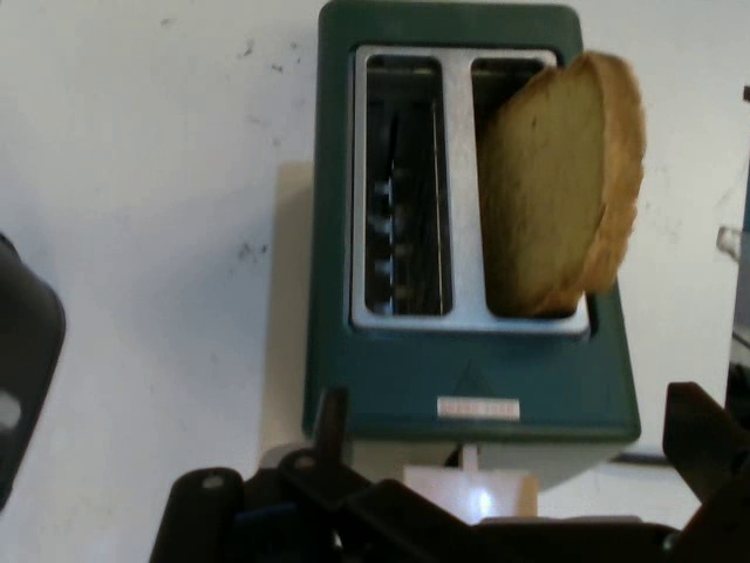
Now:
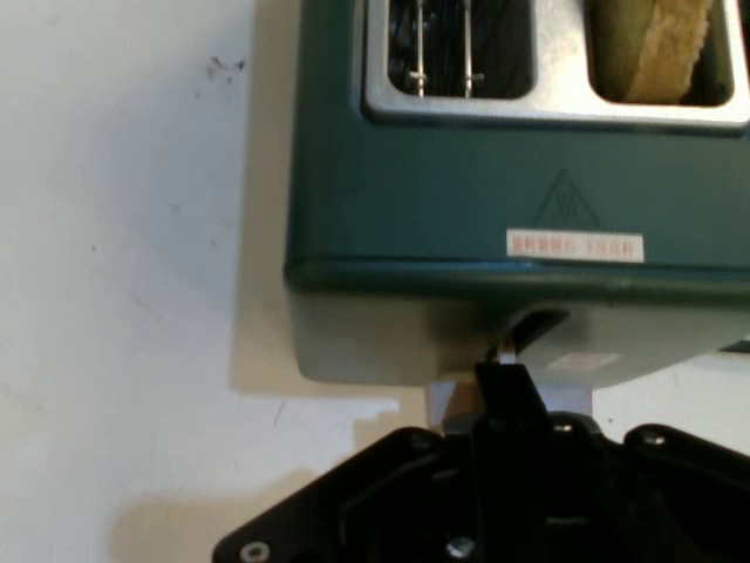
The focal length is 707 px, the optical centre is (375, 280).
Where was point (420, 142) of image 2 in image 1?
[385, 343]
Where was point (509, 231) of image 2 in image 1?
[438, 398]
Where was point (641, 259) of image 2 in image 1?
[518, 415]
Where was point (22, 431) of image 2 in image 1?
[97, 534]
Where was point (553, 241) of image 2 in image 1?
[465, 404]
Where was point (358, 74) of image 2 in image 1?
[348, 301]
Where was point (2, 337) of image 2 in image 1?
[83, 461]
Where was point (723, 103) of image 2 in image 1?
[568, 317]
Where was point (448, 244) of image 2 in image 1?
[402, 407]
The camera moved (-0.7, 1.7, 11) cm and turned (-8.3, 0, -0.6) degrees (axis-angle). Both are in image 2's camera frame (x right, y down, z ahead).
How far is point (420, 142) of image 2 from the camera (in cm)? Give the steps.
In image 1: (385, 343)
Lens distortion: small
Without the rotation = (385, 343) rotated by (8.3, 0, 0.6) degrees = (385, 240)
Parallax in y = 240 − 142 = 98 px
Pixels from centre = 240 − 280 = -40 px
Depth = (focal length × move down − pixels from centre × move ahead) ÷ parallax = (707 × 1.7 − (-40) × 11) ÷ 98 = (1201.9 − (-440)) ÷ 98 = 1641.9 ÷ 98 = 16.8 cm
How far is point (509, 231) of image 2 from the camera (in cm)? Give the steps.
In image 1: (438, 398)
Lens distortion: small
Without the rotation = (438, 398) rotated by (8.3, 0, 0.6) degrees = (436, 295)
Parallax in x = 436 − 509 = -73 px
Pixels from centre = 436 − 375 = 61 px
Depth = (focal length × move right − pixels from centre × move ahead) ÷ parallax = (707 × (-0.7) − 61 × 11) ÷ (-73) = (-494.9 − 671) ÷ (-73) = -1165.9 ÷ (-73) = 16.0 cm
